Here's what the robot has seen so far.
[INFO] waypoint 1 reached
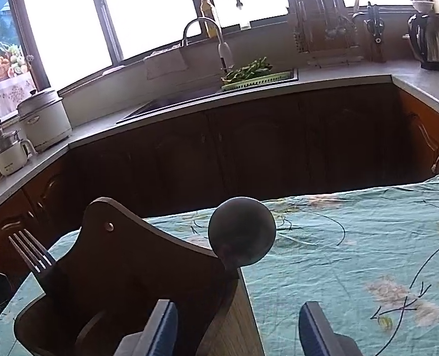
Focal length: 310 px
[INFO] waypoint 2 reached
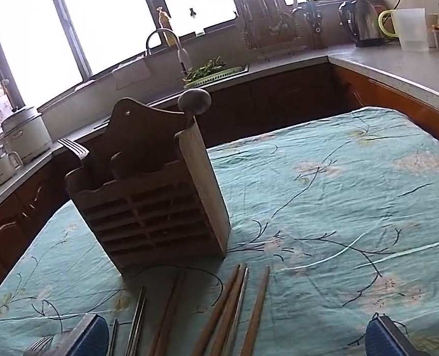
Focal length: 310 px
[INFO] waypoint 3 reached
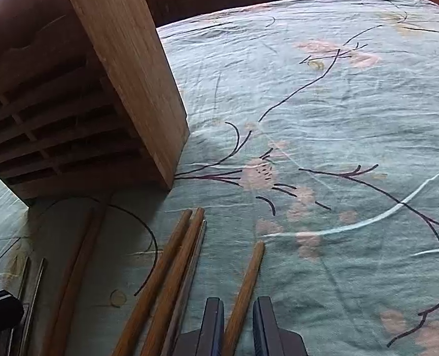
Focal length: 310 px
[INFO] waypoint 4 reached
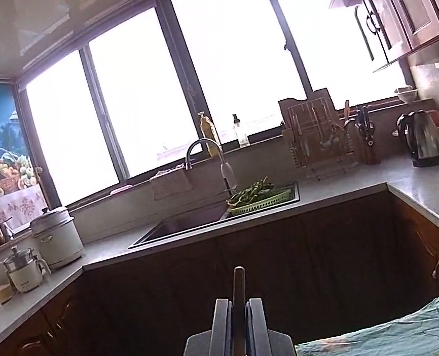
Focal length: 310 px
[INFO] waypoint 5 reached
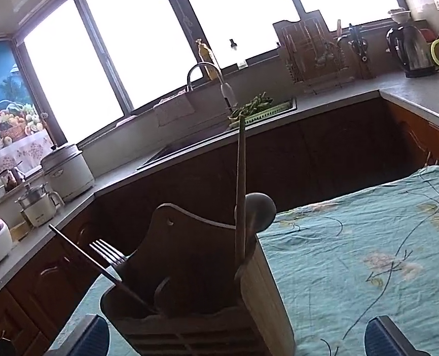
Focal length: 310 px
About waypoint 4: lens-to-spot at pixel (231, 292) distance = 1.259 meters
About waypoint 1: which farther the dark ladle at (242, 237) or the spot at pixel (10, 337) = The spot at pixel (10, 337)
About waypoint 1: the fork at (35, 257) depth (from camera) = 0.198 meters
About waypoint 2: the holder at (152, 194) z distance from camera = 0.303 meters
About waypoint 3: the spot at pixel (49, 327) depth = 0.137 meters
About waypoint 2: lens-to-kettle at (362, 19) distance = 1.170 meters
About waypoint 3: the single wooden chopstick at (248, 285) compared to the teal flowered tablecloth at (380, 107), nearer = The single wooden chopstick
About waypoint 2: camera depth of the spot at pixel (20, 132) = 1.510 meters
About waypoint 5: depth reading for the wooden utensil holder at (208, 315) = 0.223 meters
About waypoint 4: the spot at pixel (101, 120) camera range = 2.056 meters
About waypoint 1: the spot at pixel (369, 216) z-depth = 0.373 meters
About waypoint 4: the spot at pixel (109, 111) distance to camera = 2.061 meters
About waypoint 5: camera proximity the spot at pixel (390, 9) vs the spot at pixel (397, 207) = The spot at pixel (397, 207)
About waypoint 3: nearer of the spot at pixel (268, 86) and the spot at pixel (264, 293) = The spot at pixel (264, 293)
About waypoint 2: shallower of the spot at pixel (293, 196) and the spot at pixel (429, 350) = The spot at pixel (429, 350)
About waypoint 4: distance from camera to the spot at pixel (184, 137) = 1.977 meters
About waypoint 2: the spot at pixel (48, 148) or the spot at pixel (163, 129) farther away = The spot at pixel (48, 148)
